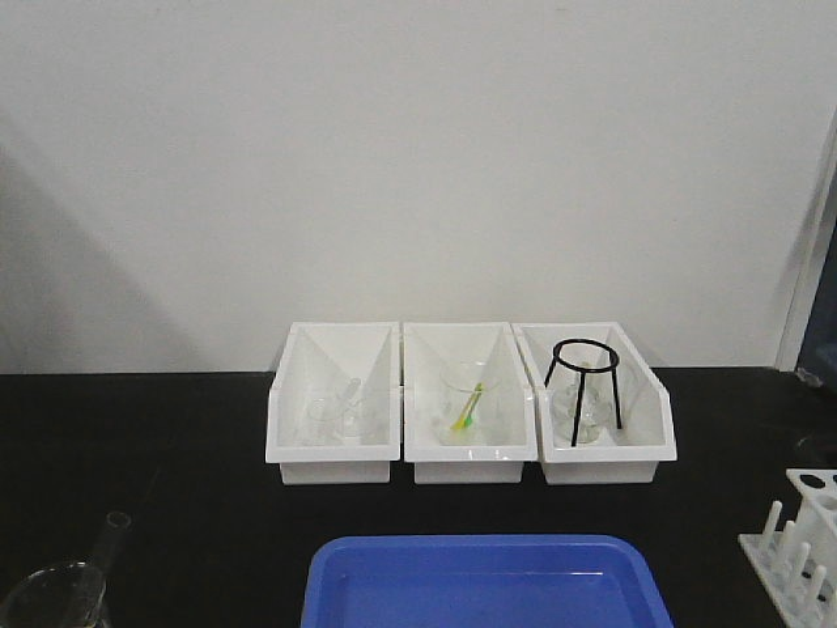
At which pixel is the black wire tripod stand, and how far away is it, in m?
(557, 361), 0.929 m
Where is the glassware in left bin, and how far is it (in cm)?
(340, 420), 88.0 cm
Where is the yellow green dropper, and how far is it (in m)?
(464, 421), 0.860 m
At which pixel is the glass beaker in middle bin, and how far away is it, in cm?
(466, 393), 94.3 cm
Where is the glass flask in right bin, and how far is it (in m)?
(598, 428), 0.871 m
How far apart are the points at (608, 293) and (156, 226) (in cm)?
67.6
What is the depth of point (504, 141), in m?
0.882
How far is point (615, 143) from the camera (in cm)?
89.3
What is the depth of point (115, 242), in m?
0.937
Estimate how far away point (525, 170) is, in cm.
90.1
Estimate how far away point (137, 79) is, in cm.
84.2
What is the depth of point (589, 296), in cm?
97.8
